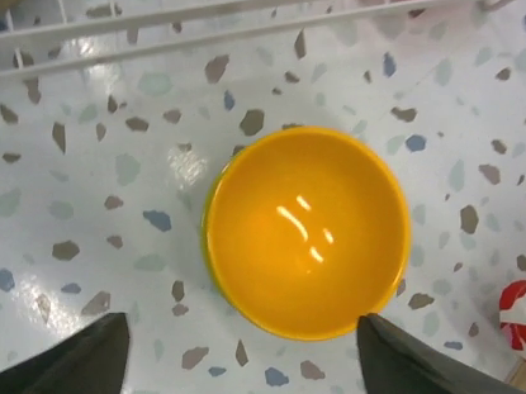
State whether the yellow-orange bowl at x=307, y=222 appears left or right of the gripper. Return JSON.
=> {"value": "right"}
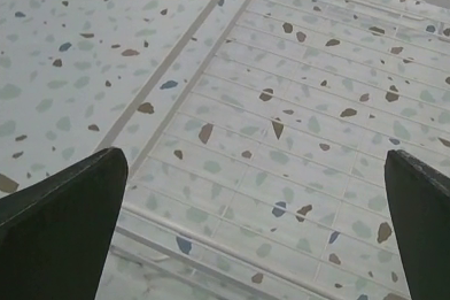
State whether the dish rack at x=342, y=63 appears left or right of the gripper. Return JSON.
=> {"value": "right"}
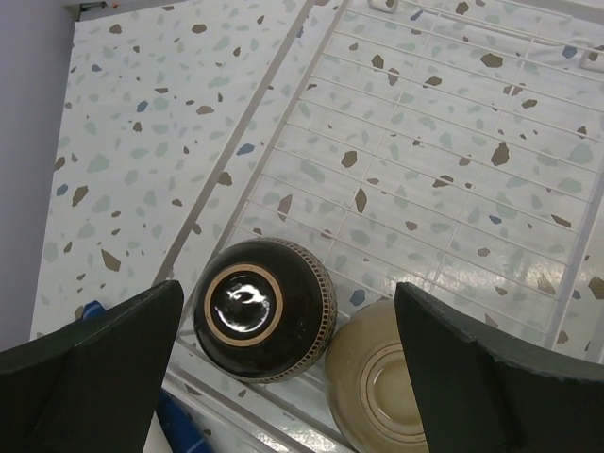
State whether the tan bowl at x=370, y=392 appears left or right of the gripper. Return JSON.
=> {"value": "right"}
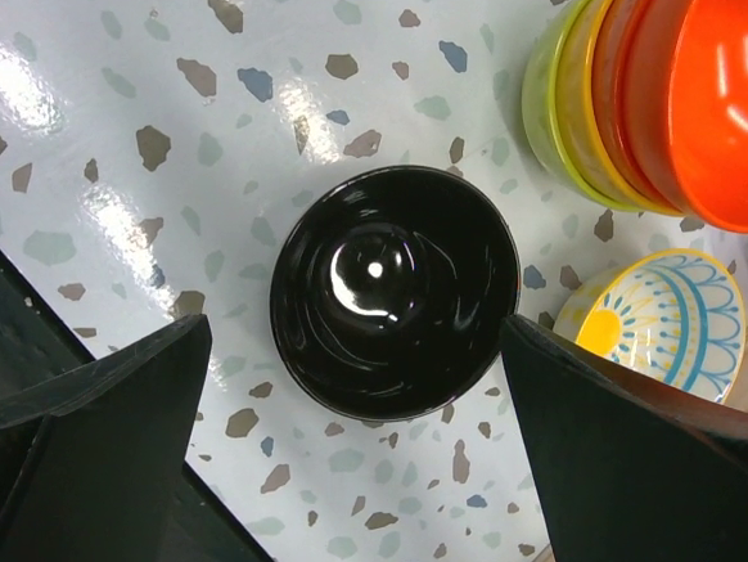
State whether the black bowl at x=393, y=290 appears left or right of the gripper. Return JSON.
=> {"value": "right"}
